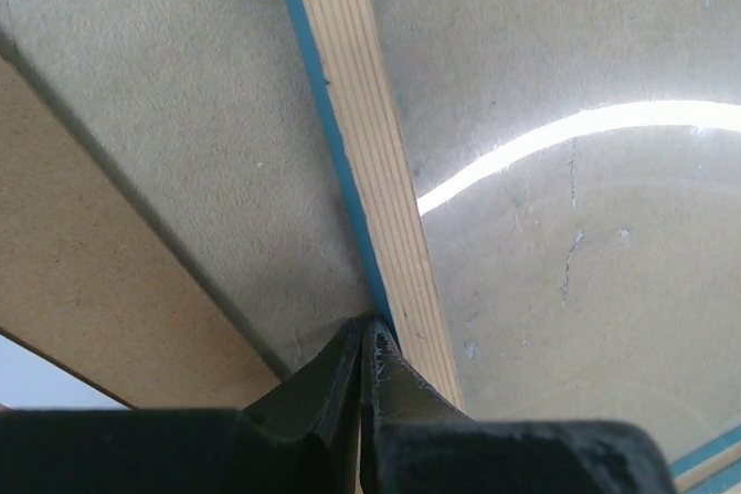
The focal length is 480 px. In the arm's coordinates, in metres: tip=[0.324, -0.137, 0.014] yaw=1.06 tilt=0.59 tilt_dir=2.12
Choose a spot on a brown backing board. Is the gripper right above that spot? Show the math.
Brown backing board: pixel (43, 254)
Where the gripper would land: (363, 322)
Error right in the picture ≈ -0.079 m
Error up in the picture ≈ 0.034 m
Picture right, in the arm's axes = (cos(yaw), sin(yaw)) = (cos(1.06), sin(1.06)) = (0.489, 0.872)
Picture up, in the arm's axes = (-sin(yaw), cos(yaw)) = (-0.872, 0.489)
Move = error right · picture right + error up · picture up = -0.079 · (0.489, 0.872) + 0.034 · (-0.872, 0.489) = (-0.068, -0.052) m
Target = tip + move = (0.324, -0.137) + (-0.068, -0.052) = (0.256, -0.189) m
Length of the move = √((-0.068)² + (-0.052)²) = 0.086 m
Lined up (within 0.02 m)? 0.086 ≥ 0.02, so no
